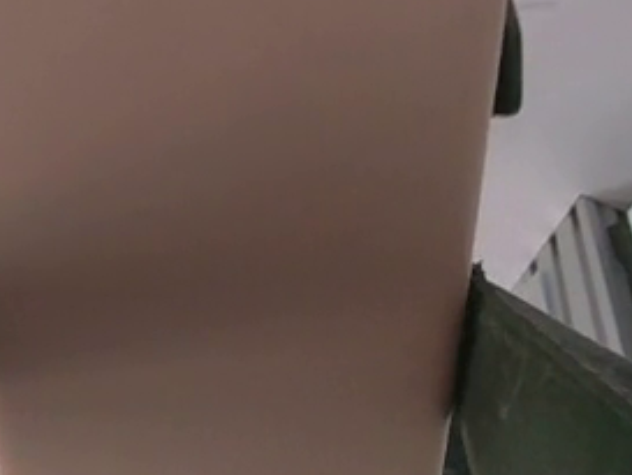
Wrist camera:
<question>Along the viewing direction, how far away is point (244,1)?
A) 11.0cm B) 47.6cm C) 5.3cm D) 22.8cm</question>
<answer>A) 11.0cm</answer>
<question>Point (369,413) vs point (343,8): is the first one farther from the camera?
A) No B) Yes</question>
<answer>B) Yes</answer>
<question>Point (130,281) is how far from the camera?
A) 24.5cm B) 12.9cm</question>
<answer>B) 12.9cm</answer>
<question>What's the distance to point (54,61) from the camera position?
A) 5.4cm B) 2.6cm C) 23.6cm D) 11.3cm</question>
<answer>D) 11.3cm</answer>
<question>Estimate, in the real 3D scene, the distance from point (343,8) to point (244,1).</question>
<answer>1.1cm</answer>
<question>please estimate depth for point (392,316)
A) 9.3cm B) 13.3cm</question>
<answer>B) 13.3cm</answer>
